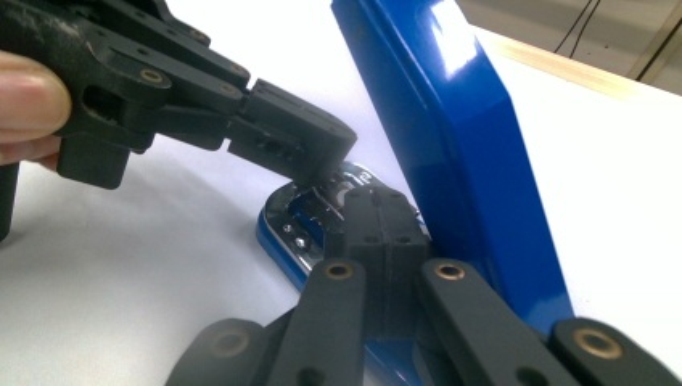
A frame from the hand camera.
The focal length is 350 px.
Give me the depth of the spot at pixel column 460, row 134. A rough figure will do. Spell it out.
Seven centimetres
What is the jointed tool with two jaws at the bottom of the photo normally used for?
It is used for gripping and moving objects.
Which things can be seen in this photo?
Black grippers, a blue stapler-like object, a hand, a white surface
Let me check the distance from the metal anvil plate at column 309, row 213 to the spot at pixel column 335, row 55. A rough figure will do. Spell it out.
Eighteen centimetres
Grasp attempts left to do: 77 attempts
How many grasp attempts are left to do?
There are 77 attempts left to do.
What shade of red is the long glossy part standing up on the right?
It's blue, not red.
